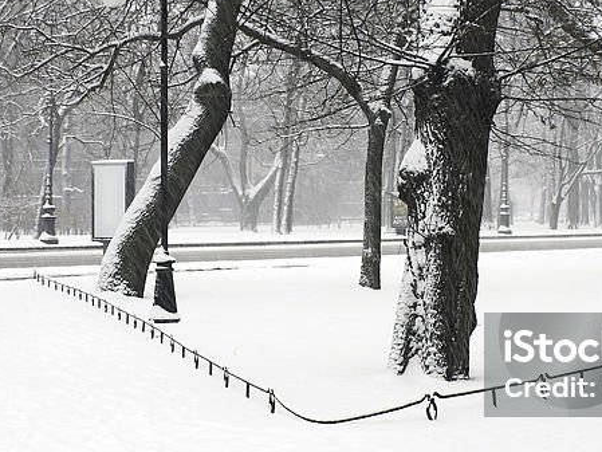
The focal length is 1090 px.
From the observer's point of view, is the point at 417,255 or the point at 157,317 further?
the point at 157,317

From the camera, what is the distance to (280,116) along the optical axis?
5806cm

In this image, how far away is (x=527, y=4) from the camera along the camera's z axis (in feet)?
60.2

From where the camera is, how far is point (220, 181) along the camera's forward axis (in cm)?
7629

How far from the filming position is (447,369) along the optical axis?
37.7 ft

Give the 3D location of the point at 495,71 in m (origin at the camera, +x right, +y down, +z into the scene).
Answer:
(2.13, -1.69, 11.82)

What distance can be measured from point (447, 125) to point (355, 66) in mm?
9632

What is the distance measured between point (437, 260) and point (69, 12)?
19.2m

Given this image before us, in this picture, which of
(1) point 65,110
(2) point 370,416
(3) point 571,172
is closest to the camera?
(2) point 370,416

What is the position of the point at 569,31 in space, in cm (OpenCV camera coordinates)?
(484, -351, 1944)

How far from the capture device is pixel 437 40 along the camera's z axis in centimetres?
1135

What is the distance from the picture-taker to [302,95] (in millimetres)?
37161

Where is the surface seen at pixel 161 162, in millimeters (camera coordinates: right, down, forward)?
(-2217, -1007, 17480)

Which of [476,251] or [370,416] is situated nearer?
[370,416]

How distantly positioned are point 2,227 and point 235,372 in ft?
122

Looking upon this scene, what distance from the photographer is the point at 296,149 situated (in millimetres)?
51169

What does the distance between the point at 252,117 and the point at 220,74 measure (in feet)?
148

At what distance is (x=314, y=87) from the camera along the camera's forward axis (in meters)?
36.2

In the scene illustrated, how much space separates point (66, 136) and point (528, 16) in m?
35.2

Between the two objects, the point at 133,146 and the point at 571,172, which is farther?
the point at 571,172

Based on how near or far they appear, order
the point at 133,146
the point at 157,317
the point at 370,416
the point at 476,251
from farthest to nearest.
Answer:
the point at 133,146 > the point at 157,317 > the point at 476,251 > the point at 370,416

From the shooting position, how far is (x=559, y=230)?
2425 inches

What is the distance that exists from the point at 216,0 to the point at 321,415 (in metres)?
11.6
